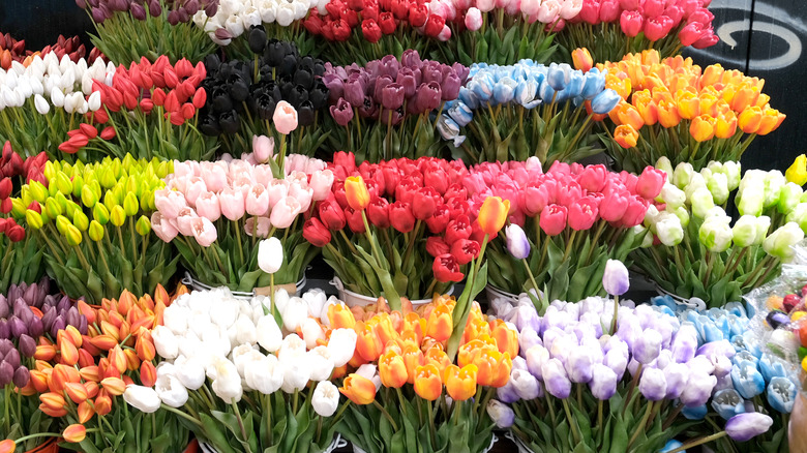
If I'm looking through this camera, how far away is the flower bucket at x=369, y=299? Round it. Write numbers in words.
One hundred sixty-six centimetres.
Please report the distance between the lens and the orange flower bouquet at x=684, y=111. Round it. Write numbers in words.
One hundred eighty-one centimetres.
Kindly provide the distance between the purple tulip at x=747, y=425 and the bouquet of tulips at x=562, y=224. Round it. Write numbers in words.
Forty-three centimetres.
